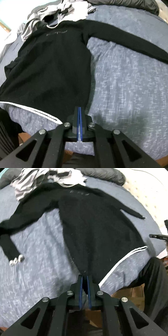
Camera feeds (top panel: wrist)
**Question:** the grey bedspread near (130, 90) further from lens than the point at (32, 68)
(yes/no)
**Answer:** No.

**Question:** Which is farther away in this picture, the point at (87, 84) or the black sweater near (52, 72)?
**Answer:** black sweater near (52, 72)

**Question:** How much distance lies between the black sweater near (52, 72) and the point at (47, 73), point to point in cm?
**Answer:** 2.7

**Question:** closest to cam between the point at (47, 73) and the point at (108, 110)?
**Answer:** point at (108, 110)

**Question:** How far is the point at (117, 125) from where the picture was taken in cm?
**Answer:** 15.4

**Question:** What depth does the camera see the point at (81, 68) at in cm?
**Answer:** 23.7

